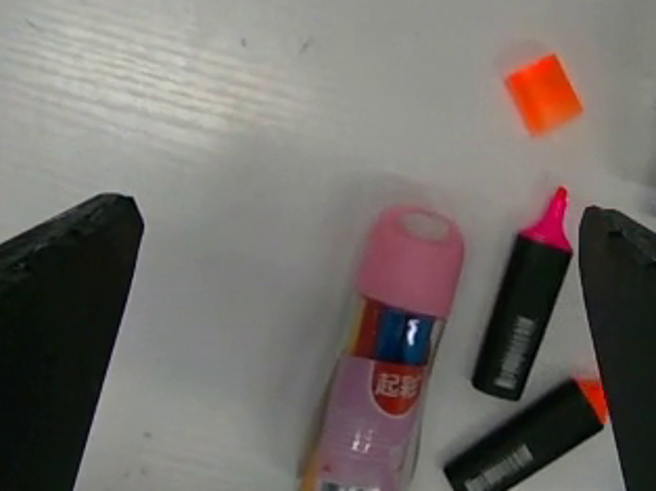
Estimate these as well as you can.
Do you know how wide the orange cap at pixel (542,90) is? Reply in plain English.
The estimated width of the orange cap at pixel (542,90) is 2.6 cm.
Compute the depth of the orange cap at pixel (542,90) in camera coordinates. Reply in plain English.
Measured from the camera, the orange cap at pixel (542,90) is 37.4 cm away.
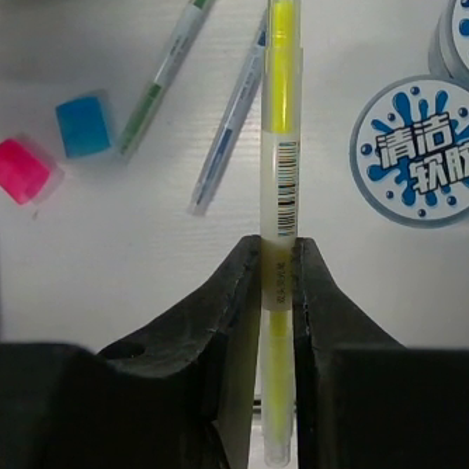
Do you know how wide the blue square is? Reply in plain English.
The estimated width of the blue square is 2.7 cm.
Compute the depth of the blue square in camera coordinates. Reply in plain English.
Measured from the camera, the blue square is 31.3 cm away.
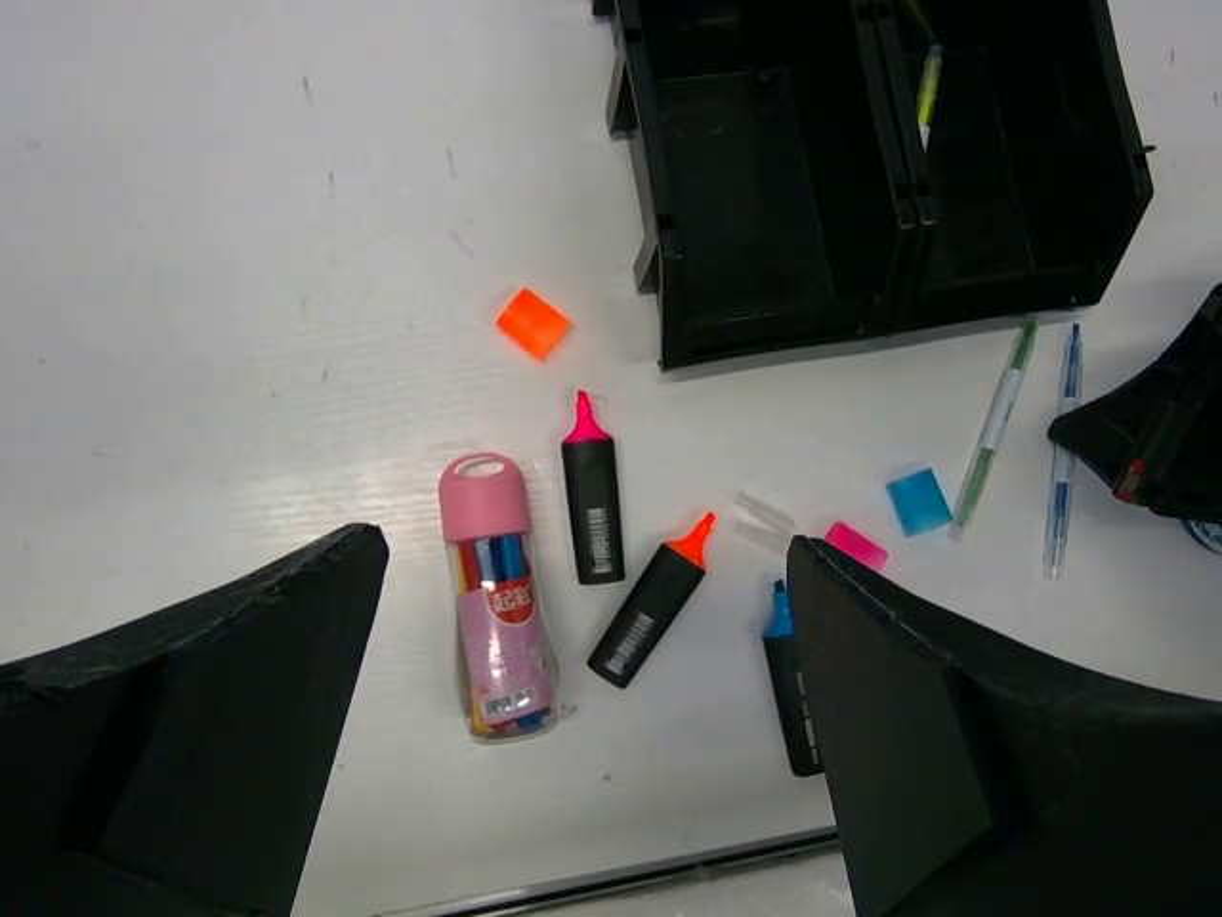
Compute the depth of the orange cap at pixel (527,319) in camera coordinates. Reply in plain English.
Measured from the camera, the orange cap at pixel (527,319) is 39.0 cm away.
